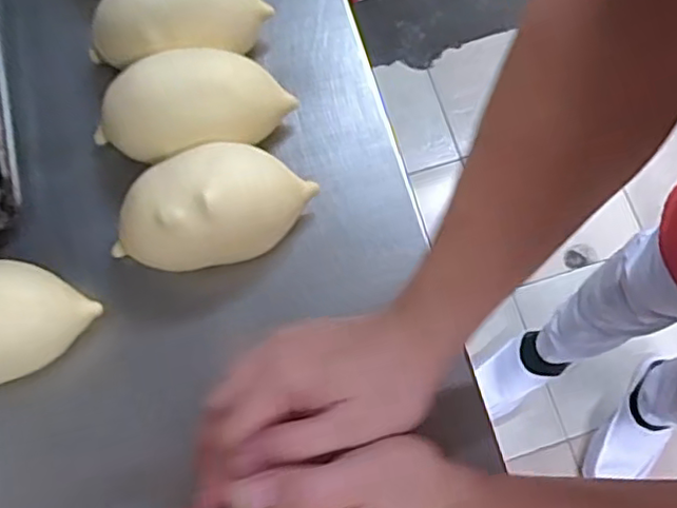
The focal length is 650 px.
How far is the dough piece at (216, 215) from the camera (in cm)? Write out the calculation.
Edge pixels: (119, 221), (319, 186)
True size ~ 13.2 cm
Apparent size = sqrt((319 - 119)**2 + (221 - 186)**2) = 203 px
Depth = focal length * true size / apparent size = 650 * 13.2 / 203 = 42.3 cm
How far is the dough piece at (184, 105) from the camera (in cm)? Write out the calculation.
Edge pixels: (95, 137), (297, 100)
True size ~ 14.0 cm
Apparent size = sqrt((297 - 95)**2 + (137 - 100)**2) = 205 px
Depth = focal length * true size / apparent size = 650 * 14.0 / 205 = 44.4 cm
